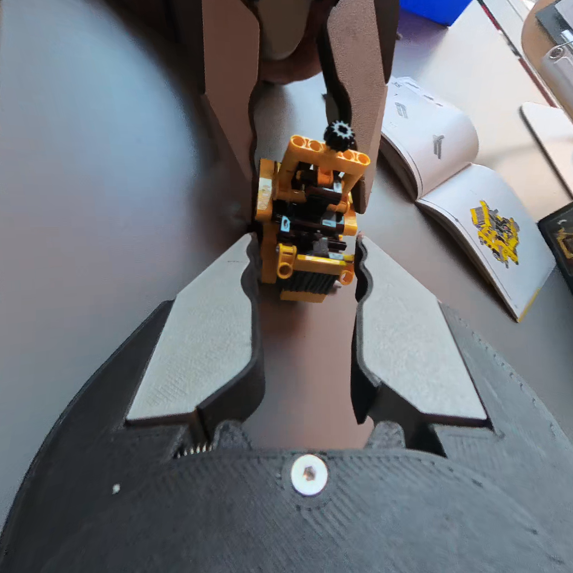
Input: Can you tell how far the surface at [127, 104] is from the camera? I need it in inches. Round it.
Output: 7 inches, roughly.
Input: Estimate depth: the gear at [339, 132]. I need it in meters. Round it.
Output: The depth is 0.12 meters.
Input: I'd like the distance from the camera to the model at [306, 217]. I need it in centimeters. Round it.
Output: Depth: 15 centimeters.
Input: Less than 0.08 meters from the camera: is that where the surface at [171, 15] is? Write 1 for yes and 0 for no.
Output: 0
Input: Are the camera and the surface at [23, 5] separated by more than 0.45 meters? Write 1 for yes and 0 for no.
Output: 0
